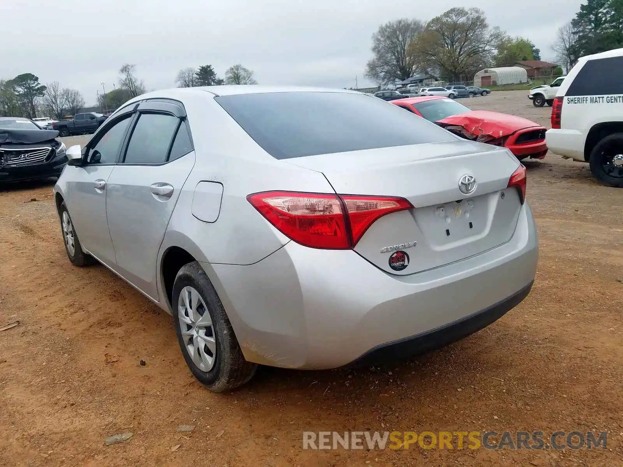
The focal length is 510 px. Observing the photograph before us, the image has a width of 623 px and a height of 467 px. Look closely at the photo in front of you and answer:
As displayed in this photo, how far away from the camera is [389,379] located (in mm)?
2803

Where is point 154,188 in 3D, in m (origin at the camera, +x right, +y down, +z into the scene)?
(-0.88, -0.25, 2.85)

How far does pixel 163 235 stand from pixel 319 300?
1.14 m

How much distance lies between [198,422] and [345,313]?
1.06 m

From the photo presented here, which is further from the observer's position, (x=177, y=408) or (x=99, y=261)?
(x=99, y=261)

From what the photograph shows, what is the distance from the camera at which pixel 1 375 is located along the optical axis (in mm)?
3053

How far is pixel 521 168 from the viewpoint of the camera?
2.66 m

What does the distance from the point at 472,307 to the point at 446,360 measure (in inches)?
31.2

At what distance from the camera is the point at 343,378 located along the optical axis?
2834mm

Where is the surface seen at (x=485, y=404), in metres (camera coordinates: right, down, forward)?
(0.87, 0.86, 2.53)

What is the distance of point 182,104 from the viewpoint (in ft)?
9.82

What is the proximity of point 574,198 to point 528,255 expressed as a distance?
5188mm

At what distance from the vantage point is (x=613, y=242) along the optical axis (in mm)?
4922

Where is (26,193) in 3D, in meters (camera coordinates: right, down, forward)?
(-5.66, -0.78, 10.03)

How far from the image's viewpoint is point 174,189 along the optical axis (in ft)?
8.82

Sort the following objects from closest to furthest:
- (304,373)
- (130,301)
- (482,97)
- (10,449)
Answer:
(10,449)
(304,373)
(130,301)
(482,97)

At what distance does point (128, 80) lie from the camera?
209 feet

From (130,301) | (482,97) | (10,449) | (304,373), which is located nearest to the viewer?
(10,449)

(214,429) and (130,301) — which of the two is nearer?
(214,429)

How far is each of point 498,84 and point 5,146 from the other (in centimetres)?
7636

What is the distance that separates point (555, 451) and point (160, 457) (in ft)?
5.70

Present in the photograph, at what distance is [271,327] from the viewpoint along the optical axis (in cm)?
217

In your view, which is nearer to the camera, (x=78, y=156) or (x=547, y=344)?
(x=547, y=344)
